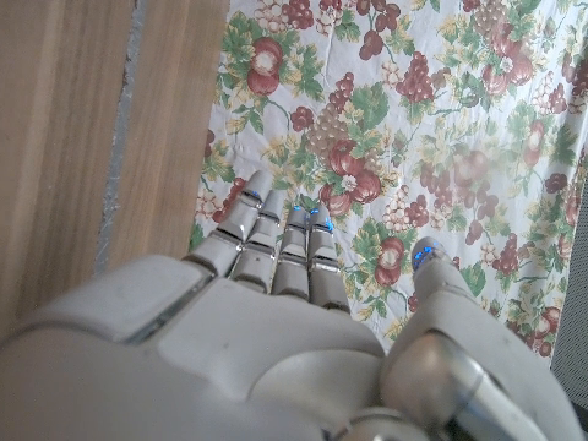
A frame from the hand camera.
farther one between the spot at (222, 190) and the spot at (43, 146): The spot at (222, 190)
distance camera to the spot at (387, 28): 525 mm
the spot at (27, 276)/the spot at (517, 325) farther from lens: The spot at (517, 325)
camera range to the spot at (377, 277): 545 mm
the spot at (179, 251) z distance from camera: 462 mm
